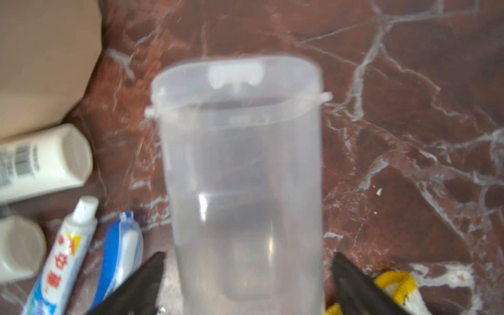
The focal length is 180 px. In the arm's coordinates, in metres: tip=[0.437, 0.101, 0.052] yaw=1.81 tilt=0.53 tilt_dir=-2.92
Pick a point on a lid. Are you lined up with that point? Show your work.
Lid: pixel (86, 207)
Going straight down, the gripper lands at: (246, 232)
Offset right in the image ≈ -0.114 m
Offset up in the image ≈ 0.019 m
Image right, in the arm's axes = (cos(yaw), sin(yaw)) = (cos(1.81), sin(1.81)) = (-0.237, 0.972)
Image up, in the arm's axes = (-sin(yaw), cos(yaw)) = (-0.972, -0.237)
Move = offset right · image right + offset up · image up = -0.114 · (-0.237, 0.972) + 0.019 · (-0.972, -0.237) = (0.009, -0.115) m
Goal = tip + move = (0.437, 0.101) + (0.009, -0.115) = (0.446, -0.014) m
Distance to move = √(0.009² + (-0.115)²) = 0.115 m
Lined up (within 0.02 m)? 0.115 ≥ 0.02, so no
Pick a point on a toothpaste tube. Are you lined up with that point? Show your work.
Toothpaste tube: pixel (50, 295)
Going straight down, the gripper lands at: (246, 232)
Offset right in the image ≈ -0.139 m
Offset up in the image ≈ -0.040 m
Image right, in the arm's axes = (cos(yaw), sin(yaw)) = (cos(1.81), sin(1.81)) = (-0.237, 0.972)
Image up, in the arm's axes = (-sin(yaw), cos(yaw)) = (-0.972, -0.237)
Move = offset right · image right + offset up · image up = -0.139 · (-0.237, 0.972) + (-0.040) · (-0.972, -0.237) = (0.072, -0.126) m
Goal = tip + move = (0.437, 0.101) + (0.072, -0.126) = (0.509, -0.025) m
Distance to move = √(0.072² + (-0.126)²) = 0.145 m
Lined up (within 0.02 m)? 0.145 ≥ 0.02, so no
